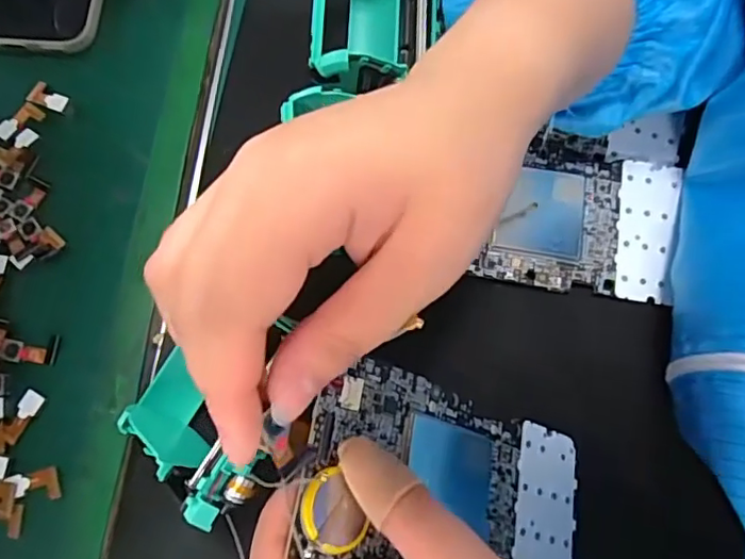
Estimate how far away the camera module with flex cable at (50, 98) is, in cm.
29.1
